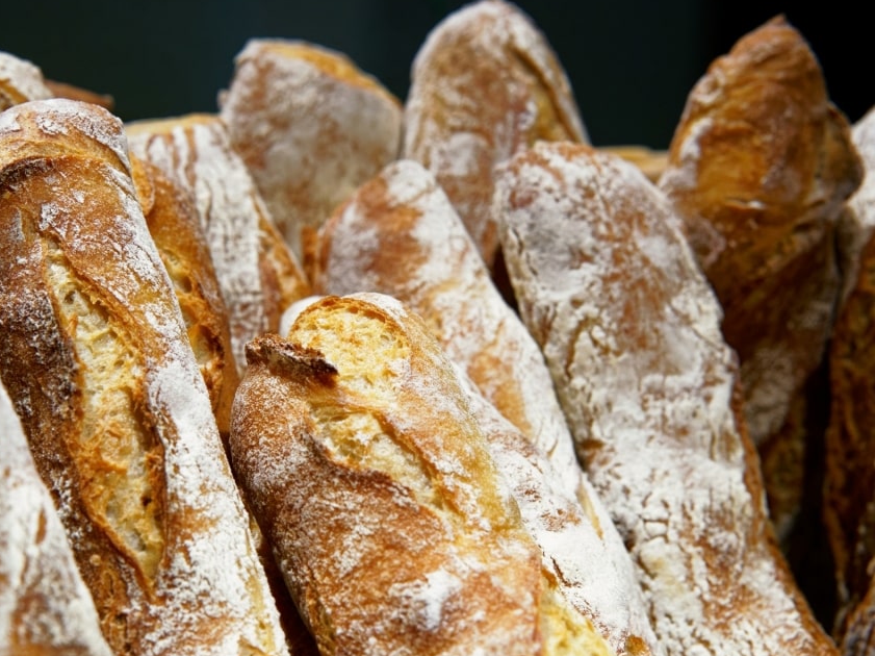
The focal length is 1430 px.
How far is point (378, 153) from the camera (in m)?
0.748
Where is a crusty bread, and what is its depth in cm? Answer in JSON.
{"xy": [506, 378], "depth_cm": 59.0}
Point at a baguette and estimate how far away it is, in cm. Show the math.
Location: (766, 225)
Endpoints: (756, 29), (782, 528)
Size in the image = √((782 - 756)² + (528 - 29)²) = 500 px
Actual size ≈ 22.9 cm
Distance from the camera = focal length · actual size / size in the image = 1430 · 22.9 / 500 = 65.5 cm
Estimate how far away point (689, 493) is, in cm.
58.1
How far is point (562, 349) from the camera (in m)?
0.604
